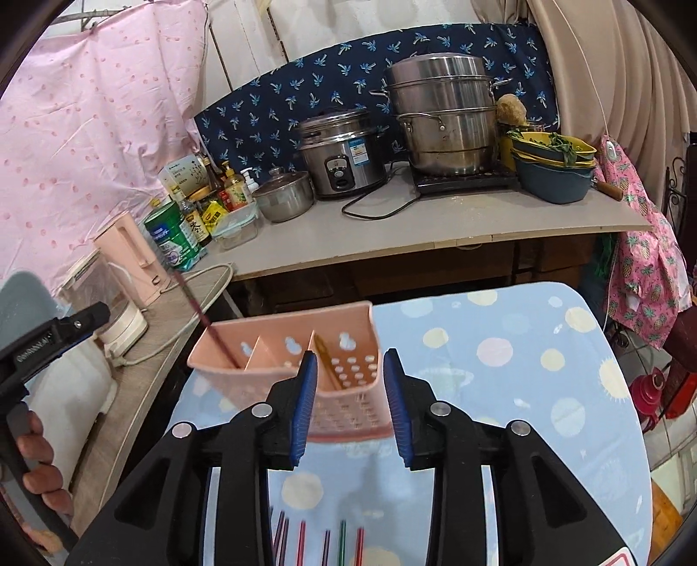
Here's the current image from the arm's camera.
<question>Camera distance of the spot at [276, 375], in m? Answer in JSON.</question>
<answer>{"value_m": 0.195}</answer>
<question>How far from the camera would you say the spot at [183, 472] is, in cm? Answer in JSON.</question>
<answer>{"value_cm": 4.8}</answer>
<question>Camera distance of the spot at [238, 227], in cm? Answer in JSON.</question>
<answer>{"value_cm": 69.1}</answer>
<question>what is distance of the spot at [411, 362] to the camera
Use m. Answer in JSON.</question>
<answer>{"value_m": 0.332}</answer>
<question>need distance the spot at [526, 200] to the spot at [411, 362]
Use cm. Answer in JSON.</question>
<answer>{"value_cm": 49.8}</answer>
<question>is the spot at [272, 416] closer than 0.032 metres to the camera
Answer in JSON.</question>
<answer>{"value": false}</answer>
